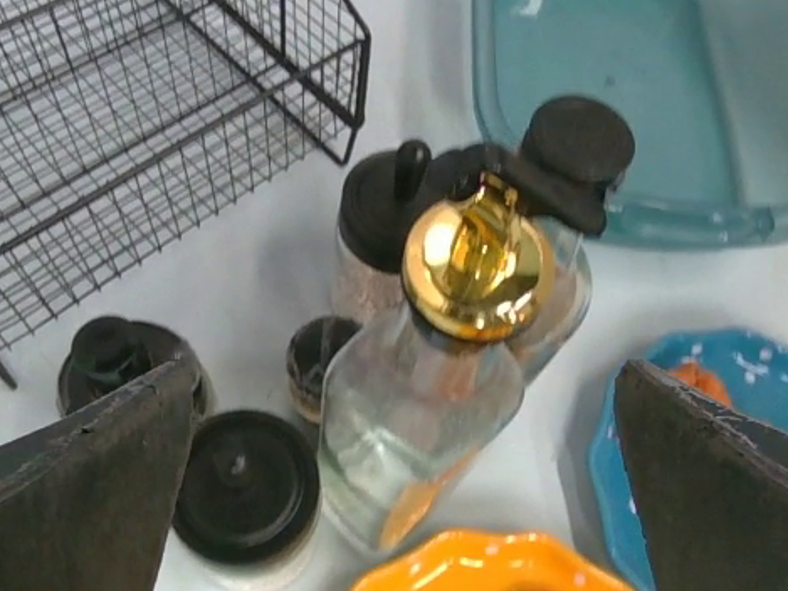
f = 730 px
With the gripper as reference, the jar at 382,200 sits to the left.
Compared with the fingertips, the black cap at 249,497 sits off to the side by 2.4 inches left.
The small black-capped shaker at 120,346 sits 6.3 inches from the gripper's fingertips.
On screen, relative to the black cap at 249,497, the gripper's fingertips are higher.
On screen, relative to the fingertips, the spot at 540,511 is lower.
